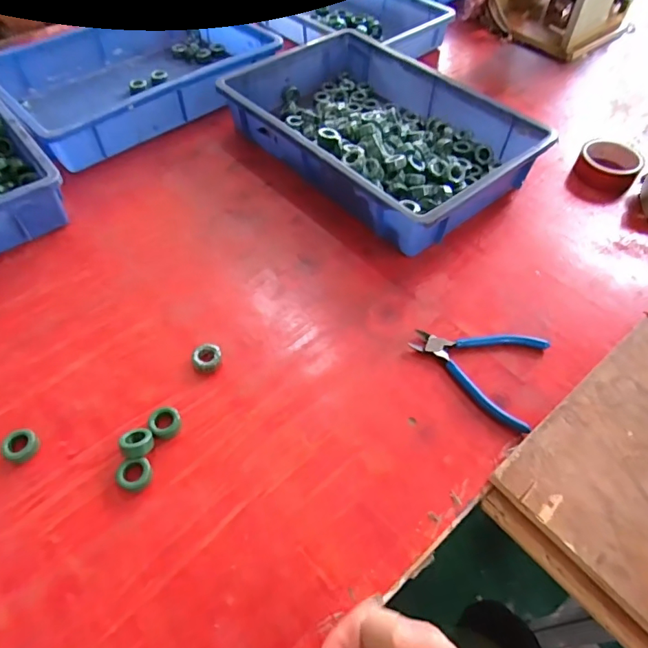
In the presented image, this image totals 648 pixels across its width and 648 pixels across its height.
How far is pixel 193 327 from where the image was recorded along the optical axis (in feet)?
1.844

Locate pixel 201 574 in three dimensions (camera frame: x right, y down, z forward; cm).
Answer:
(-10.4, 21.2, 41.0)

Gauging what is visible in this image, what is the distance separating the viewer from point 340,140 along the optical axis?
68.7 centimetres

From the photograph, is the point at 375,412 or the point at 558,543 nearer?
the point at 558,543

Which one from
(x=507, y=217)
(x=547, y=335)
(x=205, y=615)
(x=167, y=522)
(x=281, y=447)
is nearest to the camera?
(x=205, y=615)

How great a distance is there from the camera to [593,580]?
0.410 meters

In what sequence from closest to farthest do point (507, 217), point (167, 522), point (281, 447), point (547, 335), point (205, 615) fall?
point (205, 615), point (167, 522), point (281, 447), point (547, 335), point (507, 217)

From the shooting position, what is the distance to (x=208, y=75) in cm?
77.9

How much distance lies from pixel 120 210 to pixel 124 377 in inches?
11.25

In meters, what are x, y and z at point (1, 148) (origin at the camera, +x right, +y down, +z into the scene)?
(-0.477, -0.258, 0.713)

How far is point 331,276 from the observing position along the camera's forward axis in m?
0.604

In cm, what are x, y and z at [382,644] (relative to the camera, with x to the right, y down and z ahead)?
(3.5, 19.0, 28.7)

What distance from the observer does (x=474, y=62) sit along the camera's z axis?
40.89 inches

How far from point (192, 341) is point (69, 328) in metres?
0.147

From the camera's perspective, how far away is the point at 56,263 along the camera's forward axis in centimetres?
62.3

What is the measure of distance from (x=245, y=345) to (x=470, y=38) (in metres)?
0.922

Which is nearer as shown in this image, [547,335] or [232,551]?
[232,551]

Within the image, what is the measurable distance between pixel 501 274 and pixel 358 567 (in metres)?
0.398

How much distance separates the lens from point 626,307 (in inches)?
22.84

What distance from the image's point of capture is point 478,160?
2.401 feet

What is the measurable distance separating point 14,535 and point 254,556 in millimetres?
212

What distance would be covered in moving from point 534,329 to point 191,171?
54.1 cm

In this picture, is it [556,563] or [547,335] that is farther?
[547,335]
